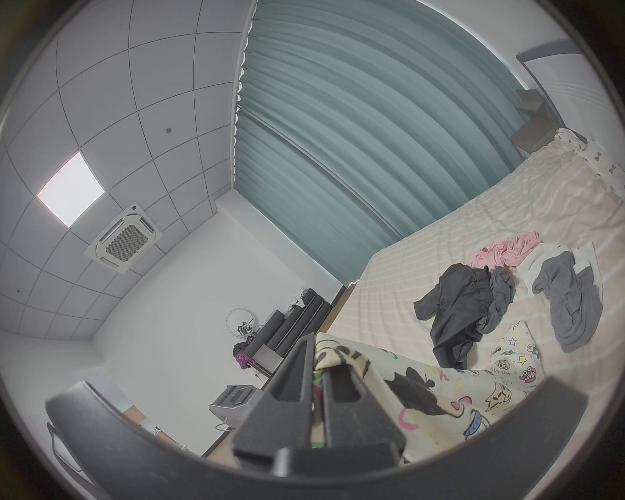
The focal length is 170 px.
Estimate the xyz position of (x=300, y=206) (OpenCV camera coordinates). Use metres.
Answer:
(-0.167, -0.610, 2.338)

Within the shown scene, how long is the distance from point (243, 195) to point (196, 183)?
1013 mm

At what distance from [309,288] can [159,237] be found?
8.887ft

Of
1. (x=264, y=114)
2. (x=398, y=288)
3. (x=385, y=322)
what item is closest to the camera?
(x=385, y=322)

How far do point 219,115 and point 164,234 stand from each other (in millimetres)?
2040

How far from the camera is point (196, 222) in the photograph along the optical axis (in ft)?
9.305

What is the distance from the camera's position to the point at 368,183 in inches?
59.79

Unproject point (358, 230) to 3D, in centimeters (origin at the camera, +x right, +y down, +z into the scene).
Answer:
(56.6, -23.3, 201.4)

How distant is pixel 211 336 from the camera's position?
239.5 centimetres

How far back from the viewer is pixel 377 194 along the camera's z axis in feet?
5.062

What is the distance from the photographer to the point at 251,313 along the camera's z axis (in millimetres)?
2731

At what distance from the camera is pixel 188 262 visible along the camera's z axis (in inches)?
105.66

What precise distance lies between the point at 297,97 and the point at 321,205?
124.8 centimetres

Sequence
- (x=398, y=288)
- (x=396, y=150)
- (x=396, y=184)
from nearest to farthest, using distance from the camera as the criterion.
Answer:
1. (x=398, y=288)
2. (x=396, y=150)
3. (x=396, y=184)

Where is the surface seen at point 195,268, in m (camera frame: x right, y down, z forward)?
(-2.142, 0.355, 2.690)

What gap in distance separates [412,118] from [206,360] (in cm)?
400.7

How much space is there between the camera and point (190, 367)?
2.087 m

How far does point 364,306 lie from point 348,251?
127.5 centimetres

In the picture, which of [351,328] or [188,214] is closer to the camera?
[351,328]

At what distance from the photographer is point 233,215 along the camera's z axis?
115.74 inches

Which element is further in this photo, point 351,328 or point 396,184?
point 396,184

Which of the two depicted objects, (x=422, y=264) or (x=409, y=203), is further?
(x=409, y=203)

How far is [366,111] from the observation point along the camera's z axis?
1071 mm
